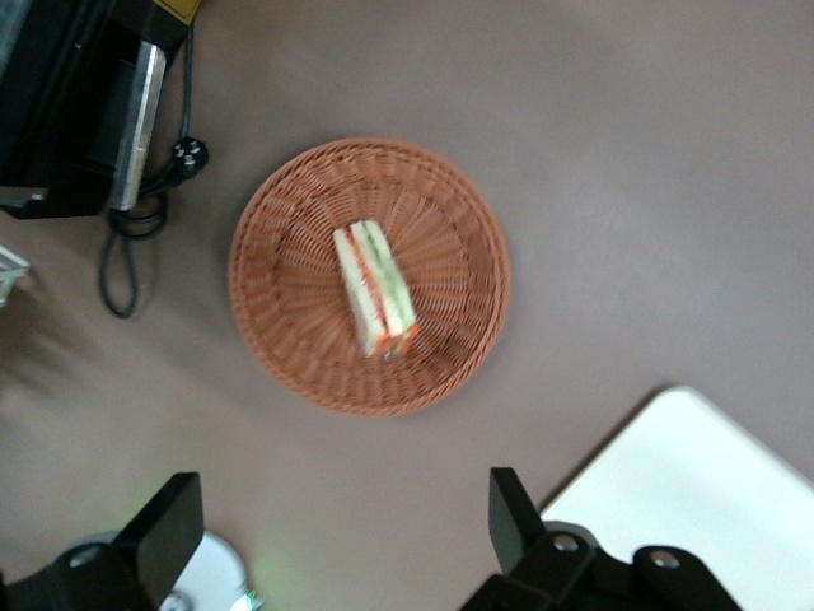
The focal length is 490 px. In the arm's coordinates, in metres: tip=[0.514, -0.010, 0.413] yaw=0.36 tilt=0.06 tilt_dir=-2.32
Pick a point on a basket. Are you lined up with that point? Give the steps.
Basket: pixel (289, 302)
Where the gripper would land: (417, 289)
Gap right in the picture ≈ -0.147 m
Gap up in the picture ≈ -0.014 m
Picture right, in the arm's axes = (cos(yaw), sin(yaw)) = (cos(0.36), sin(0.36)) = (0.936, 0.352)
Picture up, in the arm's axes = (-sin(yaw), cos(yaw)) = (-0.352, 0.936)
Move = gap right · picture right + gap up · picture up = -0.147 · (0.936, 0.352) + (-0.014) · (-0.352, 0.936) = (-0.133, -0.065) m
Goal = tip + move = (0.514, -0.010) + (-0.133, -0.065) = (0.381, -0.075) m
Distance to move = √((-0.133)² + (-0.065)²) = 0.148 m
Lined up (within 0.02 m)? 0.148 ≥ 0.02, so no
